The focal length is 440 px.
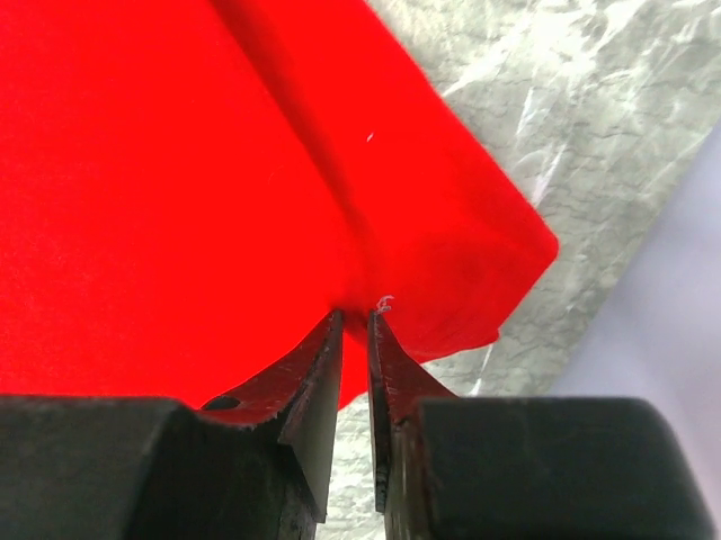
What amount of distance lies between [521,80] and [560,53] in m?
0.016

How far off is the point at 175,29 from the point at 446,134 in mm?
89

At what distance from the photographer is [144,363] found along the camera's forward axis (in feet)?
0.570

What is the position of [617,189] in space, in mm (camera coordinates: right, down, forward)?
(100, -32, 178)

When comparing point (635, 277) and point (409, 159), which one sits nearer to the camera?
point (409, 159)

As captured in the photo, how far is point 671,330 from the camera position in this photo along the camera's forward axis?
0.214 m

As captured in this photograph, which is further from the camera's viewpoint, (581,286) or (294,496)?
(581,286)

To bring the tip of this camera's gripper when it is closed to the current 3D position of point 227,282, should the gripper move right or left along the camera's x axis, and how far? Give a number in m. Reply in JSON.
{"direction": "left", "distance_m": 0.047}

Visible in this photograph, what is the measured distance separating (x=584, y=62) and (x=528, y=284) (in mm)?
83

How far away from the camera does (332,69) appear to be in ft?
0.448

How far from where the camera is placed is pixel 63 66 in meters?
0.126

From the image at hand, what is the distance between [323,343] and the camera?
0.370 ft

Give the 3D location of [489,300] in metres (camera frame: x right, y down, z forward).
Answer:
(0.048, 0.013, 0.176)

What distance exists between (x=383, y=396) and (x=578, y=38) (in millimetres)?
142

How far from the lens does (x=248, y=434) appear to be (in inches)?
1.71

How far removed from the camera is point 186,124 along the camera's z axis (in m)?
0.137

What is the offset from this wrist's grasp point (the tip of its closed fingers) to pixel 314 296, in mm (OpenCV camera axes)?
(-15, -7, 20)

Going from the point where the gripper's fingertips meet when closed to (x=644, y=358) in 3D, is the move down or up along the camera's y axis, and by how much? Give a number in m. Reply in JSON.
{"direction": "down", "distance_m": 0.027}

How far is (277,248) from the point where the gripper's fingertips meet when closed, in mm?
39

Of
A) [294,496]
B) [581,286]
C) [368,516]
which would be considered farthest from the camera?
[368,516]

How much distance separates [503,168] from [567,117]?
2.9cm

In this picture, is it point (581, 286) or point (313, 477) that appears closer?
point (313, 477)

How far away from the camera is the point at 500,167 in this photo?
0.541ft

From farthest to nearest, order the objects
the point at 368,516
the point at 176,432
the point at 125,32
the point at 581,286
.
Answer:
1. the point at 368,516
2. the point at 581,286
3. the point at 125,32
4. the point at 176,432

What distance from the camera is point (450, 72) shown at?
148 mm

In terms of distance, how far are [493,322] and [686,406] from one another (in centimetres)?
13.9

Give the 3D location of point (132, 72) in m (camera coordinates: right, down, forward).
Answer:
(-0.070, -0.057, 0.129)
